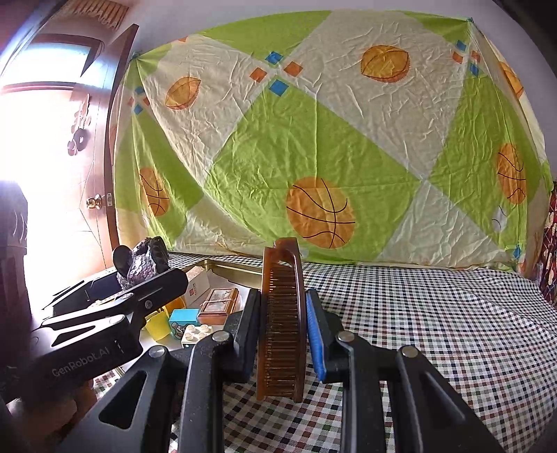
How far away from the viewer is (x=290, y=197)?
1.561 feet

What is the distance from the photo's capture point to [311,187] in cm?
45.7

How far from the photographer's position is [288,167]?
1.509ft

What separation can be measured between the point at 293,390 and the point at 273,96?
0.537 meters

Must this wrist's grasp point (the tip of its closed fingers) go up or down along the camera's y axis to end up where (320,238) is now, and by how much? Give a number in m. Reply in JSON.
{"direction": "up", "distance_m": 0.039}

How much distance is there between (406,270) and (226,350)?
482 mm

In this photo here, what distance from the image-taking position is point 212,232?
58.2 cm

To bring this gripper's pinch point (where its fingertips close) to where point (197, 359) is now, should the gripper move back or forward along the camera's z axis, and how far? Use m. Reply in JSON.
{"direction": "back", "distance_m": 0.067}

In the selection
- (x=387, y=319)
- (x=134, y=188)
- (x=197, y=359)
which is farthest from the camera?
(x=134, y=188)

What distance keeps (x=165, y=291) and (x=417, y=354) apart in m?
0.135

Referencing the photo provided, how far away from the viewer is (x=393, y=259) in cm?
44.7

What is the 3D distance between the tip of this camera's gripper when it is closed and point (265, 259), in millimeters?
27

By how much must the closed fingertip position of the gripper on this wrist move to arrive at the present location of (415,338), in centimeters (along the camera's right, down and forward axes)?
(18.1, 9.7, 9.7)

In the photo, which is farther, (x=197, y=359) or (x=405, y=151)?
(x=405, y=151)

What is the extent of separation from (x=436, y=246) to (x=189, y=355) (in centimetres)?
51.6

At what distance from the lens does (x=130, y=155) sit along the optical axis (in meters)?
0.591

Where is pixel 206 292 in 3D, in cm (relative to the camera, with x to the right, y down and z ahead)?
(-13.9, 9.8, 37.6)

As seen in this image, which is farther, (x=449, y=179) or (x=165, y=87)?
(x=165, y=87)

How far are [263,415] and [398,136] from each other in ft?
1.716

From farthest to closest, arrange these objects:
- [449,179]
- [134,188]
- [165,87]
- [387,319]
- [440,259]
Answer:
1. [134,188]
2. [165,87]
3. [440,259]
4. [449,179]
5. [387,319]

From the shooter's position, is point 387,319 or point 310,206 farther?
point 310,206

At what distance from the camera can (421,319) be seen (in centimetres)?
26.1

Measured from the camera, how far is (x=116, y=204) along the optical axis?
24.23 inches

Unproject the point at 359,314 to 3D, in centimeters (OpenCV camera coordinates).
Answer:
(12.2, 11.6, 30.3)

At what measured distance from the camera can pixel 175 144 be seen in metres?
0.526

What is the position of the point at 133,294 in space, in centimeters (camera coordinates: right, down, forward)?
(-7.8, 2.9, 9.1)

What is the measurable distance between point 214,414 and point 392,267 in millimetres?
506
